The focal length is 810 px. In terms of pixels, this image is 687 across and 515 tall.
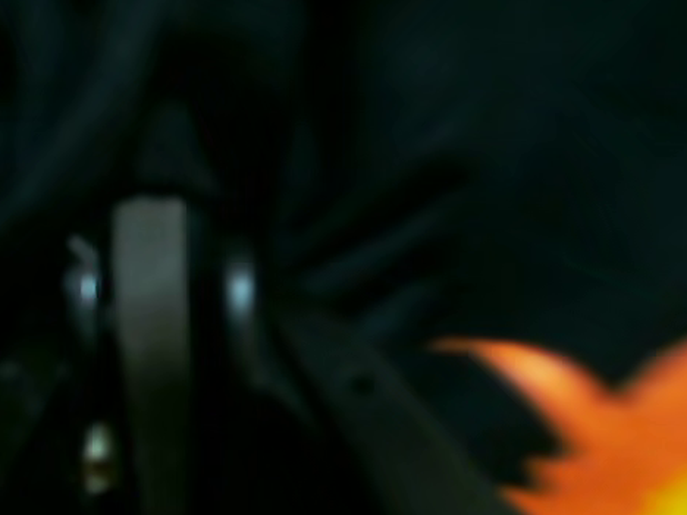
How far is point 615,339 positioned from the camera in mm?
135

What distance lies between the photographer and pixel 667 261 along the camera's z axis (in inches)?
5.44

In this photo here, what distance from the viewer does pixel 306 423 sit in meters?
0.082

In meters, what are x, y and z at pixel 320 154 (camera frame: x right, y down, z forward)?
(-0.005, -0.018, 0.146)

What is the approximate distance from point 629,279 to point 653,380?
1.7 cm

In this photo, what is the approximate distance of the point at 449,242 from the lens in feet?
0.481

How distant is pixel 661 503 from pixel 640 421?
0.012 m

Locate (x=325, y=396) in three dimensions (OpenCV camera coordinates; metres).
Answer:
(-0.002, 0.014, 0.082)

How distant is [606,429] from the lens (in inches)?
5.09

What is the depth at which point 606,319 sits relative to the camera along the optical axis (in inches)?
5.36

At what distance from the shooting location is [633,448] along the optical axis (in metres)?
0.129

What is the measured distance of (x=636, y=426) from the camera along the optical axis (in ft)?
0.425

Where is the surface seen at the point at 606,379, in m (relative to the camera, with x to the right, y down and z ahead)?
(0.039, 0.019, 0.132)

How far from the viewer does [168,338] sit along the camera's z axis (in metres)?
0.098
